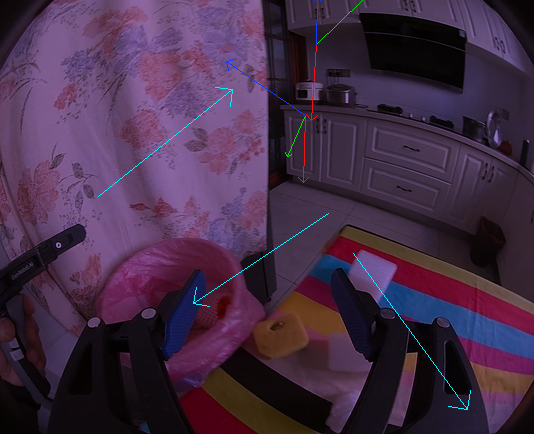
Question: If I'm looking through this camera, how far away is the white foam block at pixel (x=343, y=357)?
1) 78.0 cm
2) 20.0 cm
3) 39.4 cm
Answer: 2

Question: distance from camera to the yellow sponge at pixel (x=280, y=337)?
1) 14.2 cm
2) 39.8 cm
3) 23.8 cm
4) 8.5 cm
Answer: 3

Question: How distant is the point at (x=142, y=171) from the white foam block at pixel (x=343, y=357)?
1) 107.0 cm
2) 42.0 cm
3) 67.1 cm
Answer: 2

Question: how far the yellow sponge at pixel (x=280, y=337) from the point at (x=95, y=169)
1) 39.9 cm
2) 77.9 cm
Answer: 1

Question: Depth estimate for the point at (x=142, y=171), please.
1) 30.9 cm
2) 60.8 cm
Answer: 1

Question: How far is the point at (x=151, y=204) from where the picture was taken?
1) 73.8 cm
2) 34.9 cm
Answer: 2

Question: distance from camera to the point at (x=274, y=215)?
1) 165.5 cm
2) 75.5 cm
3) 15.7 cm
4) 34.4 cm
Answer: 1

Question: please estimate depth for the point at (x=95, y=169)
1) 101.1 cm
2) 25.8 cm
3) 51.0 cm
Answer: 2

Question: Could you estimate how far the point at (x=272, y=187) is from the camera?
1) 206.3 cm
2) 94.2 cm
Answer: 1

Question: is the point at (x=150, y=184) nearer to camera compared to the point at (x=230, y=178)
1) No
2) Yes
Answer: 2

